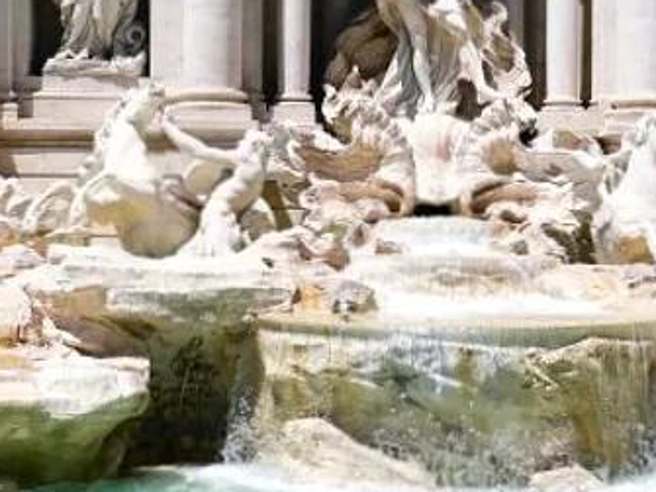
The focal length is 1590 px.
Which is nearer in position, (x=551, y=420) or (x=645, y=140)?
(x=551, y=420)

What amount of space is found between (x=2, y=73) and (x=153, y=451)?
7.46m

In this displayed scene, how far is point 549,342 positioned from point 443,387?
0.89 metres

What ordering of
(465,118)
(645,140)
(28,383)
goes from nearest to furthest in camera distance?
1. (28,383)
2. (645,140)
3. (465,118)

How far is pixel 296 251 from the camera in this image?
1497cm

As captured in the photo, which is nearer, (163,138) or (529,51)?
(163,138)

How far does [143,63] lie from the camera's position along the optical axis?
19.4m

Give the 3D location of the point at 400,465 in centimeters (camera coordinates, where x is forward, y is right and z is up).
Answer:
(1228, 56, -171)

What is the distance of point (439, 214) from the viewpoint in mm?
17376

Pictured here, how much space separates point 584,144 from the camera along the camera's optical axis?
1803cm

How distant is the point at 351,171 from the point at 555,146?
2.32 metres

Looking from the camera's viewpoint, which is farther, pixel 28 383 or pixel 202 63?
pixel 202 63

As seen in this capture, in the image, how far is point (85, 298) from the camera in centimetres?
1284

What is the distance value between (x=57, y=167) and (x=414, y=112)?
14.1 ft

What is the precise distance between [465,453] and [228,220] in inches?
163

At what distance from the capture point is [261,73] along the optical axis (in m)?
19.5

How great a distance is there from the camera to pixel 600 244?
15923mm

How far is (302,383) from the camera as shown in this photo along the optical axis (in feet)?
41.3

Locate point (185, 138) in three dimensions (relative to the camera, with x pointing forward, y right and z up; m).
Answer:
(15.75, -1.40, 1.05)

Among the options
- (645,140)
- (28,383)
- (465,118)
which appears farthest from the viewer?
(465,118)

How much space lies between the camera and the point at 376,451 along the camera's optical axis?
12.5 meters

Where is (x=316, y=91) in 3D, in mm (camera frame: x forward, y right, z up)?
(20157, -141, 1944)

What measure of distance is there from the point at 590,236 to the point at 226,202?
3838 millimetres
